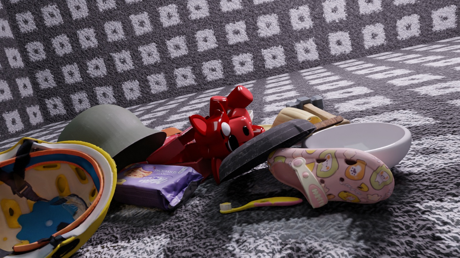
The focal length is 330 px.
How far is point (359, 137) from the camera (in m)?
0.54
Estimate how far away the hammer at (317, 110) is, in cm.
97.3
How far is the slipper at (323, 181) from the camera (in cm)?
48.8
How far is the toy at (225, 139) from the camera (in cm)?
72.4
